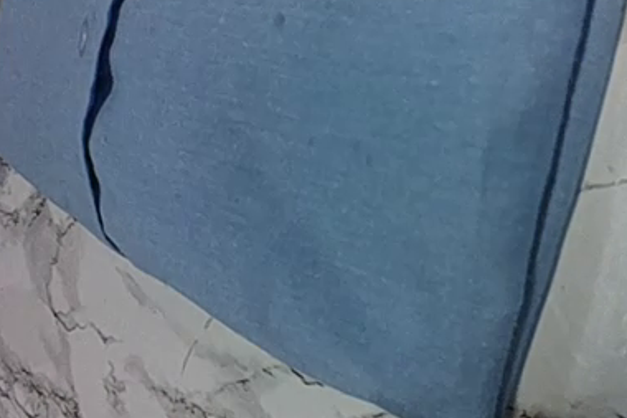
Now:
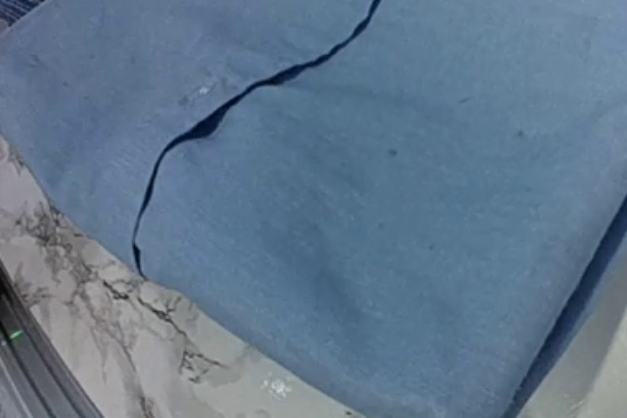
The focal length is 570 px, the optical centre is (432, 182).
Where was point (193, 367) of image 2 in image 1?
out of view
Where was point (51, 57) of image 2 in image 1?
out of view
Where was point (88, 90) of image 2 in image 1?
out of view
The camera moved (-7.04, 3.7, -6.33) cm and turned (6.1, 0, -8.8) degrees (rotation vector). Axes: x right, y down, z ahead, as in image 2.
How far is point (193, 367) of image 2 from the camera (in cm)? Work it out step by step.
Same point in image 1: out of view, so can't triangulate
Depth ~ 24.2 cm
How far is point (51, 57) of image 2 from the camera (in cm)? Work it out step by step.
Same point in image 1: out of view, so can't triangulate
Depth ~ 21.2 cm
